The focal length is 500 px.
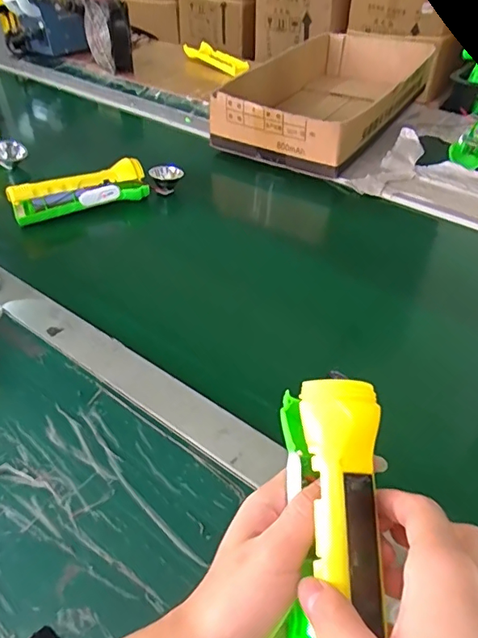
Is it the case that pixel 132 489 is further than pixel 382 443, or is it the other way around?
pixel 382 443

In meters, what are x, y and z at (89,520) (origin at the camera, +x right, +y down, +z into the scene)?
(-0.102, 0.137, 0.343)

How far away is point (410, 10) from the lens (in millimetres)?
2431

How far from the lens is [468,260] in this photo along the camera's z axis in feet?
2.080

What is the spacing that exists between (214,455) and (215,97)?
1.745 feet

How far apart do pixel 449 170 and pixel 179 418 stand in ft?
1.761

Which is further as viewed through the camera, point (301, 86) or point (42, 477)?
point (301, 86)

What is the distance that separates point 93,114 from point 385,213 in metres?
0.763

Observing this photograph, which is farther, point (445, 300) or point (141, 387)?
point (445, 300)

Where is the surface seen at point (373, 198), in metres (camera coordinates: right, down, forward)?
(0.180, -0.161, 0.675)

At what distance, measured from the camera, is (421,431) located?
696 millimetres

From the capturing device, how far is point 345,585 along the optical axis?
0.234 metres

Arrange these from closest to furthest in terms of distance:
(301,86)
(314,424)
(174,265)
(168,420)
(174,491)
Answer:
(314,424) < (174,491) < (168,420) < (174,265) < (301,86)

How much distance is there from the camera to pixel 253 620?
23.5cm

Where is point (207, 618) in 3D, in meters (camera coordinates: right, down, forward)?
(-0.015, 0.141, 0.237)

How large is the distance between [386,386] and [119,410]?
0.400 metres

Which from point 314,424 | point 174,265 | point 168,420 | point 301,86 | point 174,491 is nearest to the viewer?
point 314,424

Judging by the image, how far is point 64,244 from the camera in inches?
25.69

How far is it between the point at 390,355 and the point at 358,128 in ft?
1.030

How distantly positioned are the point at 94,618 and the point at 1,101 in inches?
43.73

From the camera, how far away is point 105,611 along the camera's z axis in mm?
302

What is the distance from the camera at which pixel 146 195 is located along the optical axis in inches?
25.85

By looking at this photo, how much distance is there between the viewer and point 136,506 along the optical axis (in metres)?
0.350
